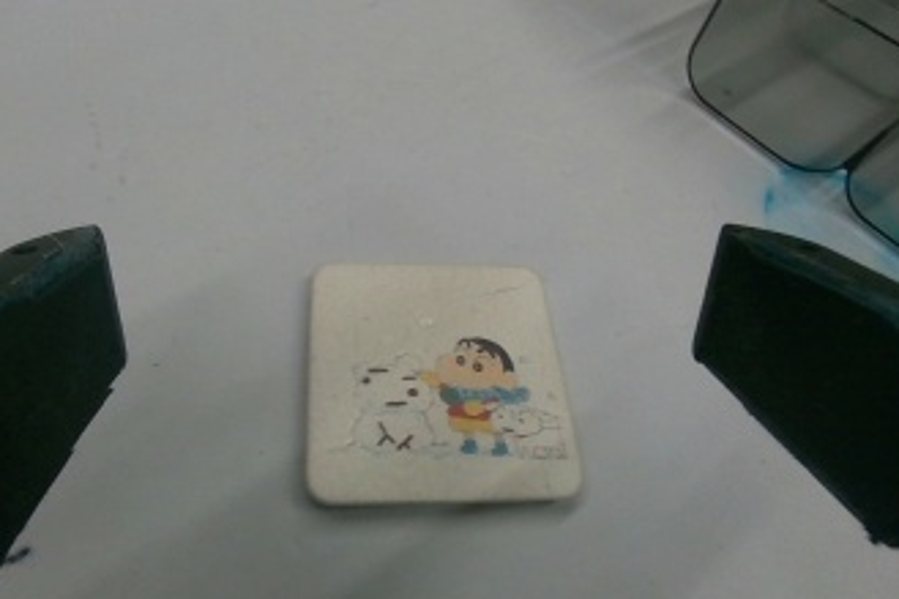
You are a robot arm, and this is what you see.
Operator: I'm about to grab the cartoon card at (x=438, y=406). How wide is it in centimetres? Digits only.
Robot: 6.0
